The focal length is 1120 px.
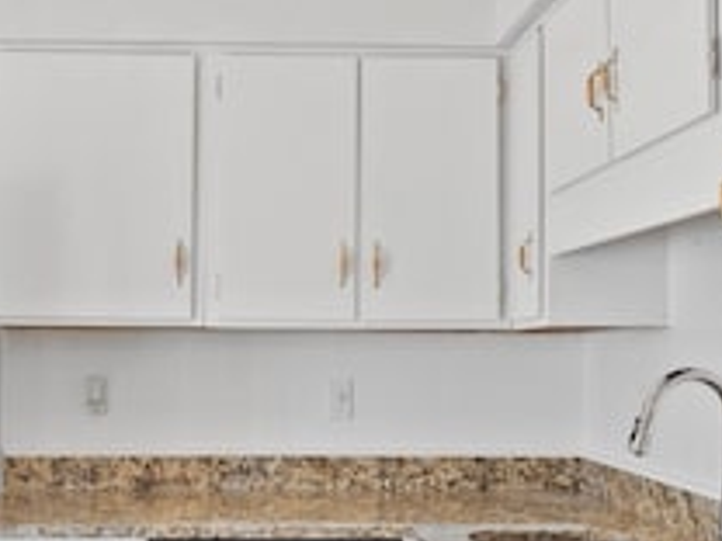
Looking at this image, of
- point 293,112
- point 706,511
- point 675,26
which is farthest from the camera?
point 293,112

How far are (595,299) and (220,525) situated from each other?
1.10 m

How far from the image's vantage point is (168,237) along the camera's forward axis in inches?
119

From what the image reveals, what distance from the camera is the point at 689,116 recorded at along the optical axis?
1.98m

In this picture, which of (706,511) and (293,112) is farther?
(293,112)

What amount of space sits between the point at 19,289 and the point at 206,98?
728 millimetres

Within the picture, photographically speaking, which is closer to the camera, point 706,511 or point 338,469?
point 706,511

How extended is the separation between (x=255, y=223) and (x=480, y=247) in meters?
0.63

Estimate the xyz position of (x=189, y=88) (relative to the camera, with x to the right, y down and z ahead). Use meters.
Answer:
(-0.48, -0.49, 3.06)

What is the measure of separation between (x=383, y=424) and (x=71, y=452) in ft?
3.12

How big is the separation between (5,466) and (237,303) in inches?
34.9

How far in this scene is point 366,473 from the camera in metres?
3.37

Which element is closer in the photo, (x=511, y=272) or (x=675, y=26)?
(x=675, y=26)

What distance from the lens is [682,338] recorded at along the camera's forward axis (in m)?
2.80

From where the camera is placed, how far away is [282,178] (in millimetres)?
3087

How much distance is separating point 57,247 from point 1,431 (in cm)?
65

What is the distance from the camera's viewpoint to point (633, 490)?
119 inches

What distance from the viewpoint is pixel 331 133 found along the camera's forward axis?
3.12m

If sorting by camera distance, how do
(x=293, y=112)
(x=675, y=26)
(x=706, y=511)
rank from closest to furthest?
(x=675, y=26), (x=706, y=511), (x=293, y=112)

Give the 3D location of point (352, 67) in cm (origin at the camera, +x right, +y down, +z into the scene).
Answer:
(-4, -55, 315)

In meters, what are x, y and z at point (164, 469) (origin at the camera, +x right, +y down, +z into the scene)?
(-0.59, 0.60, 3.27)

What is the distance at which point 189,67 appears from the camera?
10.1 ft

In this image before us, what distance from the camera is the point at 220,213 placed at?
3.05m
